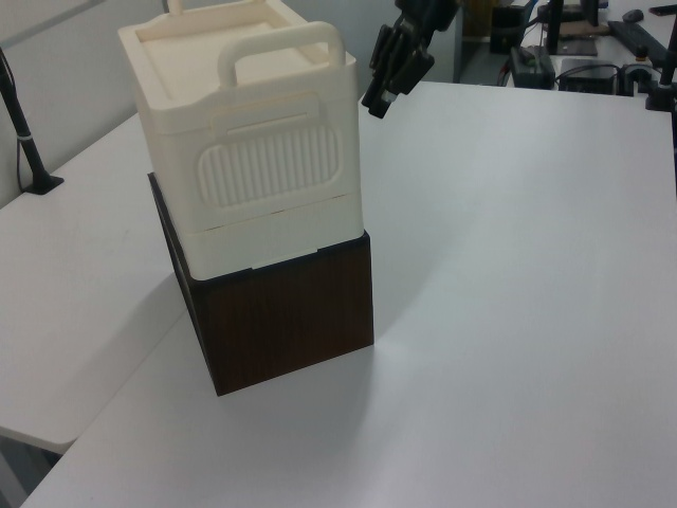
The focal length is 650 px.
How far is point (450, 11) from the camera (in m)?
0.776
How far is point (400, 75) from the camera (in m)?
0.784
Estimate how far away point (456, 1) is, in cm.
77.2
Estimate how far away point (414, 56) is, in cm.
76.6
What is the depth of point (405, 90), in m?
0.804
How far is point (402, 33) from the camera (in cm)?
79.2
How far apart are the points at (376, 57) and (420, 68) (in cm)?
10.3
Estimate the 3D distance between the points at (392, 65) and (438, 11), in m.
0.082
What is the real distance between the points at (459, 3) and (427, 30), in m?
0.051
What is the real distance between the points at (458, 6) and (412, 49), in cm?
7.5
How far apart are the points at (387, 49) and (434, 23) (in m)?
0.075
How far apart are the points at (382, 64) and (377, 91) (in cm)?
3.7
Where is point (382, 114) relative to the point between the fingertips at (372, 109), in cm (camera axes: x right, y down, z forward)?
1.2, 1.0, -1.5
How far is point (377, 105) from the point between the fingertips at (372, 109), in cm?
2.5
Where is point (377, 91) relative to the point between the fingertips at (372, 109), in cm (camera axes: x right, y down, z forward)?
0.6, -2.5, 0.4
